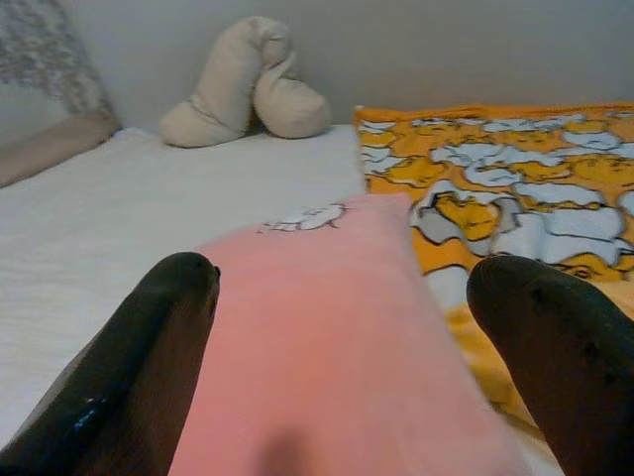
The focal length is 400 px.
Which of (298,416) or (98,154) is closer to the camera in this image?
(298,416)

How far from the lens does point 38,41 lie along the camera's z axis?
105.0 centimetres

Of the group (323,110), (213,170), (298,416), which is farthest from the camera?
(323,110)

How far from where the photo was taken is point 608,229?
50.7 cm

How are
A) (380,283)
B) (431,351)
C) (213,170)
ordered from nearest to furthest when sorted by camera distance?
(431,351)
(380,283)
(213,170)

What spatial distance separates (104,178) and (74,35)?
59.8cm

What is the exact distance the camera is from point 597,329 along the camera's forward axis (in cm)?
6.6

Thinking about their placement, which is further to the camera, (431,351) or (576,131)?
(576,131)

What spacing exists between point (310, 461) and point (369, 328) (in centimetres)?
7.2

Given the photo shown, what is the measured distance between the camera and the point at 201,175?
84.3 centimetres

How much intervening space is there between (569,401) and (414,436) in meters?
0.098

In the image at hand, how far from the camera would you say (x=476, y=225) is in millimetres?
537

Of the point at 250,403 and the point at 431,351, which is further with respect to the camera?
the point at 431,351

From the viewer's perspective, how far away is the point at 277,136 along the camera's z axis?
1.070 m

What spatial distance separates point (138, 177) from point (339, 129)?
0.524 metres

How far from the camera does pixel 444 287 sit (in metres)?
0.416

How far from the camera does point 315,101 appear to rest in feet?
3.361

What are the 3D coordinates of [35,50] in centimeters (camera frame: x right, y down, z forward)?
(-71.9, -47.9, 103.6)

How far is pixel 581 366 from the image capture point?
0.068m

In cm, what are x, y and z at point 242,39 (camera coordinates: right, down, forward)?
(-18.2, -48.8, 99.4)

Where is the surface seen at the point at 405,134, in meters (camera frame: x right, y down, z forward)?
(0.215, -0.245, 0.967)

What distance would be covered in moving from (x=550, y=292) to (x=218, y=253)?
255 millimetres

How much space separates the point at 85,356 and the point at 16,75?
1.213m
